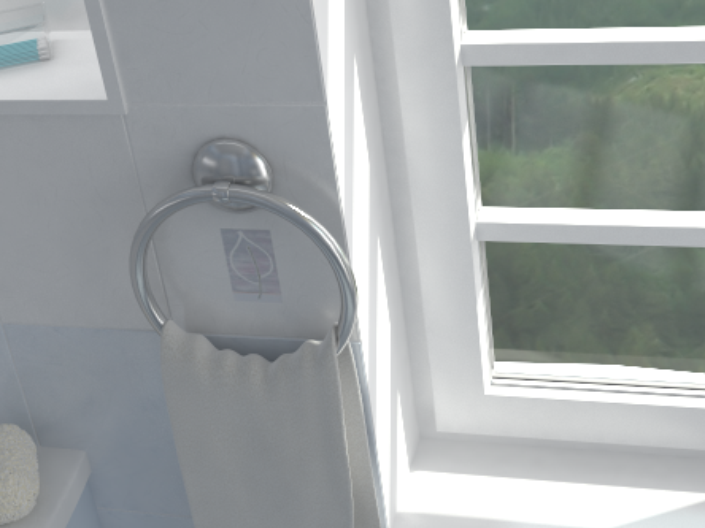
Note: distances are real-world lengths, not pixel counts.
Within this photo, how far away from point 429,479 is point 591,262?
41cm

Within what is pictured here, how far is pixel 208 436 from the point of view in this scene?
182cm

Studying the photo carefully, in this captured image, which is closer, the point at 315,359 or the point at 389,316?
the point at 315,359

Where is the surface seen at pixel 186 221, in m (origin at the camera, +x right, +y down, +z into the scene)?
(-0.20, -0.05, 1.72)

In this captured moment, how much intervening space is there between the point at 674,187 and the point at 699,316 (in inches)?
7.8

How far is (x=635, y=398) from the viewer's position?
1953mm

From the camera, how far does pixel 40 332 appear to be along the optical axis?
1.89 m

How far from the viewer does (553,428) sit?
6.59 ft

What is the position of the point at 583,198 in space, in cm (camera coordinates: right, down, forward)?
(29, -8, 181)

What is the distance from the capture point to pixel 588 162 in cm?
178

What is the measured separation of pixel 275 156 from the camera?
164cm

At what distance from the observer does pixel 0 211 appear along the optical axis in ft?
5.85

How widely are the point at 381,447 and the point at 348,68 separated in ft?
1.72

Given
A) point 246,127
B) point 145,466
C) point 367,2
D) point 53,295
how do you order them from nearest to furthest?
point 246,127, point 367,2, point 53,295, point 145,466

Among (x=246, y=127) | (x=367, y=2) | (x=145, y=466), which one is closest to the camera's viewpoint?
(x=246, y=127)

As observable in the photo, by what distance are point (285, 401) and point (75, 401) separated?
36 centimetres

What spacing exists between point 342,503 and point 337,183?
1.44ft

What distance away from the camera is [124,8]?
157 centimetres

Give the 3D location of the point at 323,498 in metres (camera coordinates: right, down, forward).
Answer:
(-0.04, 0.30, 1.82)

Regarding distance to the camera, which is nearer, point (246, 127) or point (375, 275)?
point (246, 127)

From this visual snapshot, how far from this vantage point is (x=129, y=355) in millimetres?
1869

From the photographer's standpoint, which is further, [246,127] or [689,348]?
[689,348]

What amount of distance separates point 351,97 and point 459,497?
0.63 m
